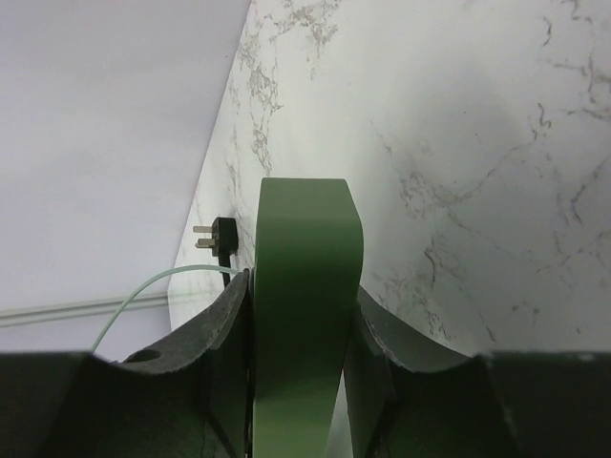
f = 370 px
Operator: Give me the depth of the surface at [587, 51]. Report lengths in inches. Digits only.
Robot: 3.5
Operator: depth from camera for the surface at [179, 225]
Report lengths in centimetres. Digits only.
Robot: 63.0
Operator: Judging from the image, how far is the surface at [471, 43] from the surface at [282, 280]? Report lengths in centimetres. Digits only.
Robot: 9.5
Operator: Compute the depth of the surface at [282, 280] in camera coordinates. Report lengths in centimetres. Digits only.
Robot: 10.3
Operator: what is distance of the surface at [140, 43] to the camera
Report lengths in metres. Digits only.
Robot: 0.305
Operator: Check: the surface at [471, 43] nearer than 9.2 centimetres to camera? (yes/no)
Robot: no
